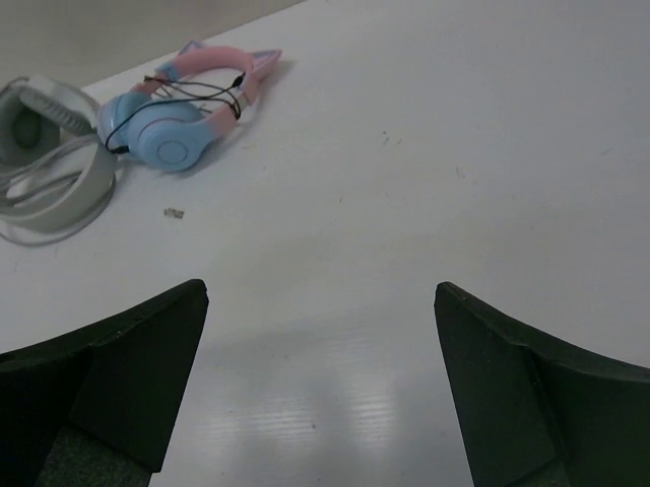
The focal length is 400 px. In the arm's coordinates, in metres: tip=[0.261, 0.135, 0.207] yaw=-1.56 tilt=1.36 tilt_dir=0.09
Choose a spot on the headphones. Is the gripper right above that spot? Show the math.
Headphones: pixel (168, 134)
Where the gripper would land: (410, 371)
Error right in the image ~ -0.231 m
Error up in the image ~ 0.249 m
Image right, in the arm's axes = (cos(yaw), sin(yaw)) = (cos(-1.56), sin(-1.56)) = (0.011, -1.000)
Image up, in the arm's axes = (-sin(yaw), cos(yaw)) = (1.000, 0.011)
Move = error right * image right + error up * image up = -0.231 * (0.011, -1.000) + 0.249 * (1.000, 0.011) = (0.246, 0.234) m
Target = tip + move = (0.261, 0.135) + (0.246, 0.234) = (0.507, 0.369) m
Length of the move = sqrt(0.246**2 + 0.234**2) = 0.340 m
Lined up (within 0.02 m)? 0.340 >= 0.02, so no
